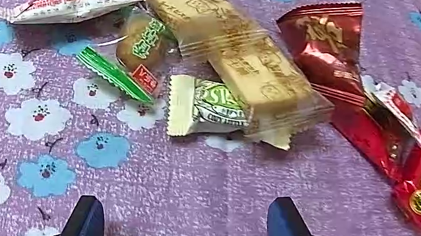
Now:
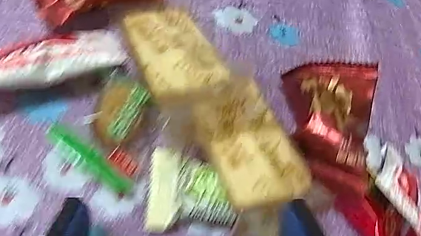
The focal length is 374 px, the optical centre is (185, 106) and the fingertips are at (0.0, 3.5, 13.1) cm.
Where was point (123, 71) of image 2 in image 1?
[141, 9]
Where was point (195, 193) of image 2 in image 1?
[210, 103]
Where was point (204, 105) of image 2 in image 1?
[213, 29]
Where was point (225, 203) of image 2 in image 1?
[237, 109]
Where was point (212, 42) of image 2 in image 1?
out of view
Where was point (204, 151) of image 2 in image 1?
[215, 67]
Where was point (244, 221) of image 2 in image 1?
[255, 121]
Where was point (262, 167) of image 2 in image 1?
[267, 77]
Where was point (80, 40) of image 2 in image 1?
out of view
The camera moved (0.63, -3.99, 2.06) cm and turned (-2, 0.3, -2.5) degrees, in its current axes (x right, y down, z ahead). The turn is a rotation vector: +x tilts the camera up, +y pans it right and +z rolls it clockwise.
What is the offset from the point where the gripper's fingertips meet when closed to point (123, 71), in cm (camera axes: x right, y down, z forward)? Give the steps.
Same point in image 1: (141, 9)
Lens distortion: small
Corrected for the turn = (141, 9) rotated by (2, -0.3, 2.5) degrees = (143, -7)
Disparity in y = -7 - 71 = -78 px
Pixels from centre = -7 - 106 = -113 px
Depth = (focal length × move down - pixels from centre × move ahead) / disparity = (374 × (-3.99) - (-113) × 2.06) / (-78) = (-1492.26 - (-232.78)) / (-78) = -1259.48 / (-78) = 16.1 cm
Right of the camera = (x - centre x) × depth / focal length = (123 - 185) × 16.1 / 374 = -2.7 cm
Down from the camera = (y - centre y) × depth / focal length = (71 - 106) × 16.1 / 374 = -1.5 cm
From the fingertips = (right, down, depth) - fingertips = (-2.7, -1.5, 16.1) - (0.0, 3.5, 13.1) = (-2.7, -5.0, 3.0) cm
Between the fingers? no
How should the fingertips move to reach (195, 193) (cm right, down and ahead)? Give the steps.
Same point in image 1: (210, 103)
Lens distortion: small
Corrected for the turn = (210, 103) rotated by (2, -0.3, 2.5) degrees = (208, 91)
Disparity in y = 91 - 193 = -102 px
Pixels from centre = 91 - 106 = -15 px
Depth = (focal length × move down - pixels from centre × move ahead) / disparity = (374 × (-3.99) - (-15) × 2.06) / (-102) = (-1492.26 - (-30.9)) / (-102) = -1461.36 / (-102) = 14.3 cm
Right of the camera = (x - centre x) × depth / focal length = (195 - 185) × 14.3 / 374 = 0.4 cm
Down from the camera = (y - centre y) × depth / focal length = (193 - 106) × 14.3 / 374 = 3.3 cm
From the fingertips = (right, down, depth) - fingertips = (0.4, 3.3, 14.3) - (0.0, 3.5, 13.1) = (0.4, -0.2, 1.2) cm
Between the fingers? maybe
